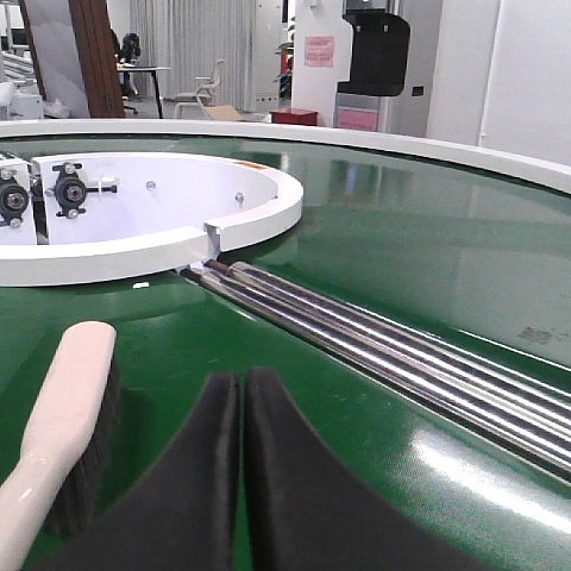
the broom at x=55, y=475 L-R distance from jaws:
Left by 8.3 centimetres
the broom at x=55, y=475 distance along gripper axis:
12.1 centimetres
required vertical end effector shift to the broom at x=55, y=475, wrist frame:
Down by 11.8 centimetres
